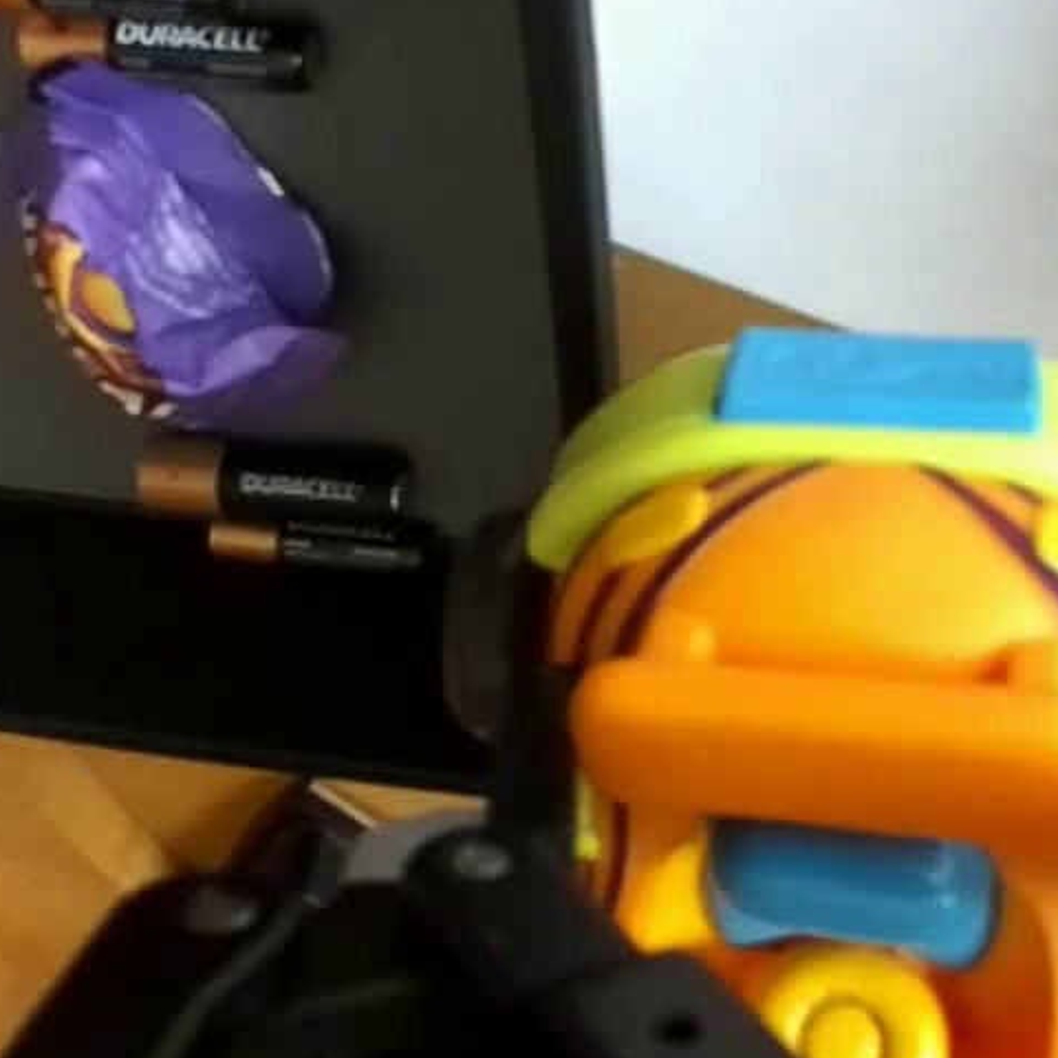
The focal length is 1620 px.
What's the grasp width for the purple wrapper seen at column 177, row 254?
Approx. 0.039 m.
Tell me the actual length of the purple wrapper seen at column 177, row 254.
Approx. 0.057 m.
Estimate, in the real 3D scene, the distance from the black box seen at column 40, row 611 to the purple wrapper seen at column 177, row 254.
Approx. 0.096 m.
